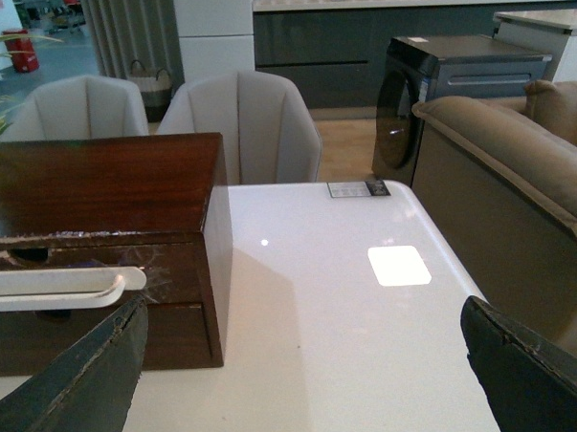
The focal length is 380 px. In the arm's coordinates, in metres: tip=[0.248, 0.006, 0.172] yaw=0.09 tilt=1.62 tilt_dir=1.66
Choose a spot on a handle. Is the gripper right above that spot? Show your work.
Handle: at (67, 288)
Going straight down, the gripper lands: below the picture
Offset right in the picture ≈ -0.213 m
Offset up in the picture ≈ 0.224 m
Picture right, in the arm's axes = (cos(yaw), sin(yaw)) = (cos(0.09), sin(0.09)) = (0.996, 0.090)
Picture up, in the arm's axes = (-sin(yaw), cos(yaw)) = (-0.090, 0.996)
Move = offset right × picture right + offset up × picture up = -0.213 × (0.996, 0.090) + 0.224 × (-0.090, 0.996) = (-0.232, 0.204) m
New position = tip + move = (0.248, 0.006) + (-0.232, 0.204) = (0.016, 0.210) m
Distance to move = √((-0.232)² + 0.204²) = 0.309 m
Lined up (within 0.02 m)? 0.309 ≥ 0.02, so no
